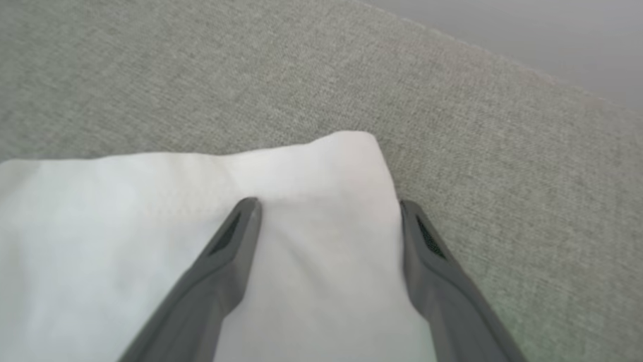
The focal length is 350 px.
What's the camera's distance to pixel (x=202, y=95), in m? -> 0.137
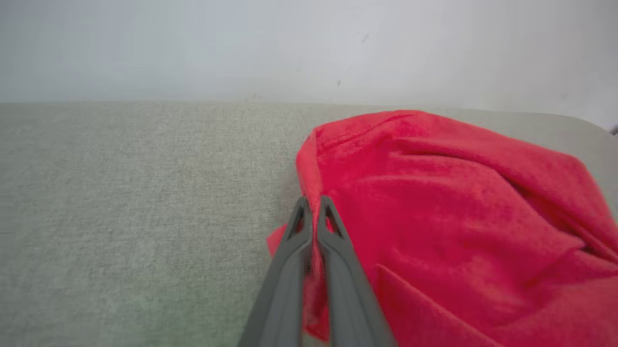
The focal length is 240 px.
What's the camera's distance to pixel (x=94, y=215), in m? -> 0.129
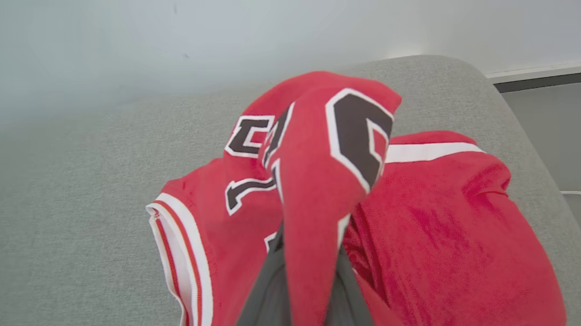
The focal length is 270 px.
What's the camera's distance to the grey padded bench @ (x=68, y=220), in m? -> 0.315
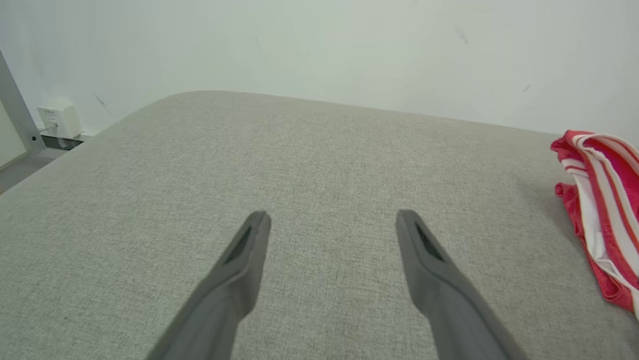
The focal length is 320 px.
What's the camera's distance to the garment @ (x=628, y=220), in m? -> 0.202
